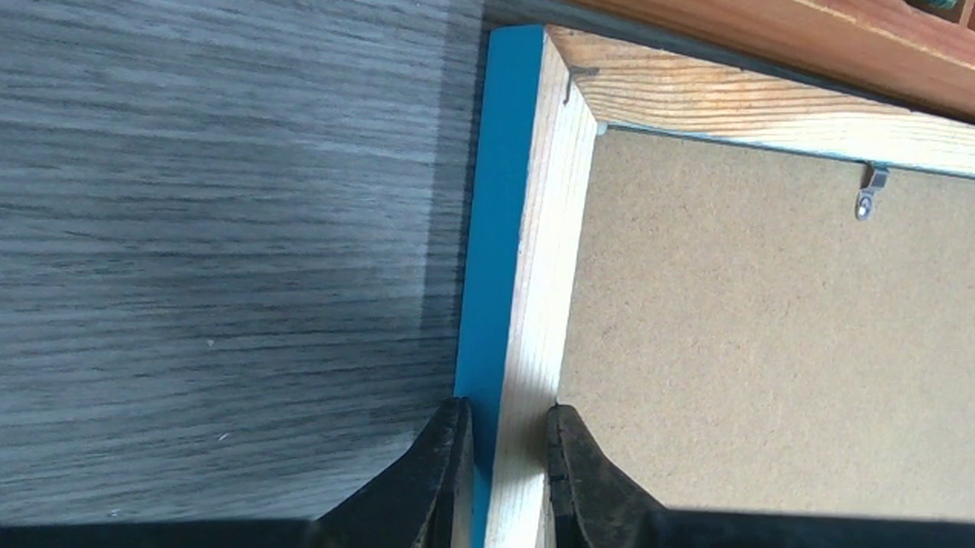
Query: how far till the fingertips are even with the metal clip seen at (875, 176)
1) 3.8cm
2) 8.0cm
3) 16.8cm
4) 1.8cm
Result: 2)
Query: Relative to the hand, does the metal clip seen at (875, 176) fall on the left or right?
1) right
2) left
Result: 1)
